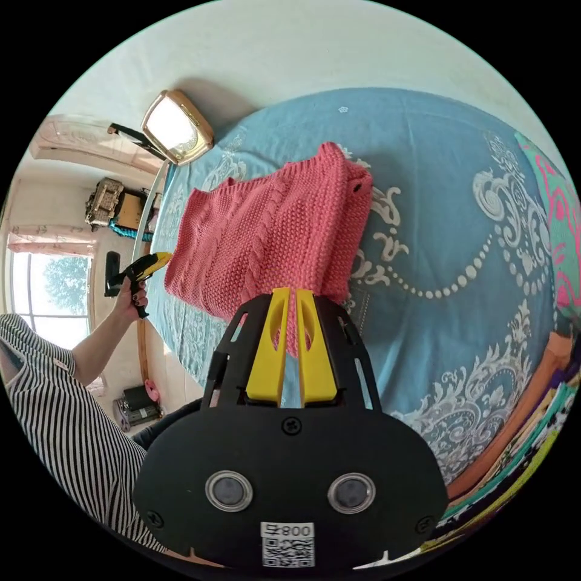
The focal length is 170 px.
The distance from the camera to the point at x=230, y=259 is 9.8 in.
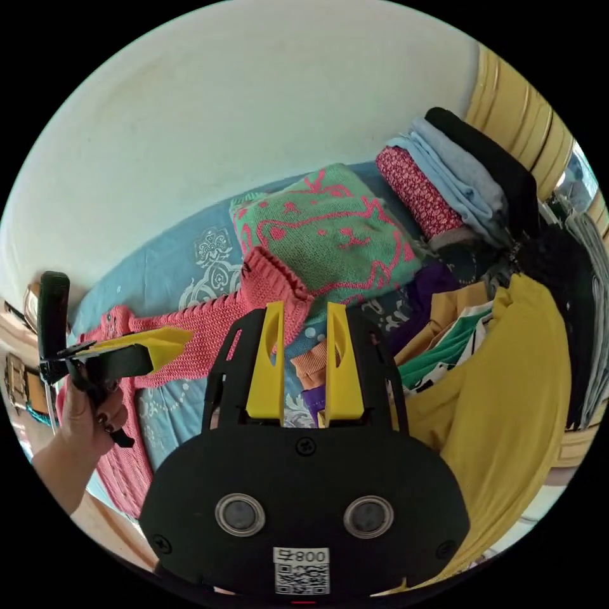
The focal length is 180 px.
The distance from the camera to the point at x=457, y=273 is 11.4 in.
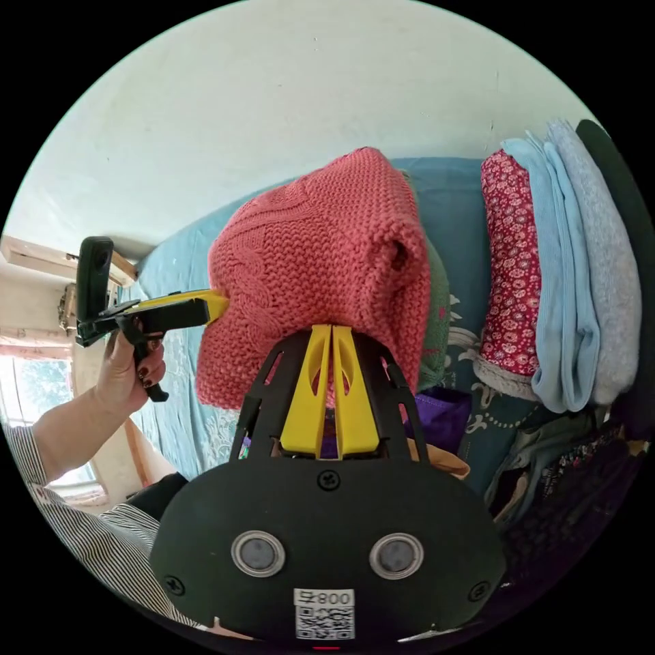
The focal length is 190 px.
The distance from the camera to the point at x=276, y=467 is 1.8 in.
